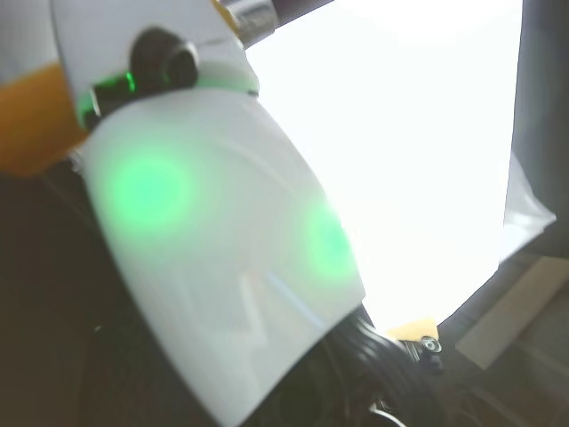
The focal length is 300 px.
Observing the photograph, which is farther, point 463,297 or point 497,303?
point 497,303

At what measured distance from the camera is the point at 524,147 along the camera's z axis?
0.534m

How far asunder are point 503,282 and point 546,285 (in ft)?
0.832

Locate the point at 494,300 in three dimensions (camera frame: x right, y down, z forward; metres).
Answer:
(1.352, 0.411, 1.958)

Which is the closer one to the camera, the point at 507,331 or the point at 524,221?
the point at 524,221

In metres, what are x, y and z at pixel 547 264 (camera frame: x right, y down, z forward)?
(1.738, 0.172, 1.974)

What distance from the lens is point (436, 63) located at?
0.355m

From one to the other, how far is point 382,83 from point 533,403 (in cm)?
236.7

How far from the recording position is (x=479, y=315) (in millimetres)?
1952

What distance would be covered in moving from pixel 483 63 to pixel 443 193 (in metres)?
0.187

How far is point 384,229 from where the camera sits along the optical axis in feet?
1.467

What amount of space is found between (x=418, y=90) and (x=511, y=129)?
0.248 meters

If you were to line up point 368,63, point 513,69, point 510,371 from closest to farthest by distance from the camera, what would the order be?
1. point 368,63
2. point 513,69
3. point 510,371

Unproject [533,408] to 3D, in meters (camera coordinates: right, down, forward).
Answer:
(1.496, 1.063, 1.794)

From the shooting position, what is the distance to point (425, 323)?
1.043 ft

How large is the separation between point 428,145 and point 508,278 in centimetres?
211.1

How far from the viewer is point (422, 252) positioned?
0.518 m

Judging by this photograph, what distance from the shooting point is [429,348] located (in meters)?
0.287

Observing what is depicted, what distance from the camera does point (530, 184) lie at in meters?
0.589

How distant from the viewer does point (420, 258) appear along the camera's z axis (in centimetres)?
52.5

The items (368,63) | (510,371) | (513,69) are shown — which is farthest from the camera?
(510,371)

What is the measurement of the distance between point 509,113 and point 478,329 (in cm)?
184.4

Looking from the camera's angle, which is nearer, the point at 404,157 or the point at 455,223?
the point at 404,157
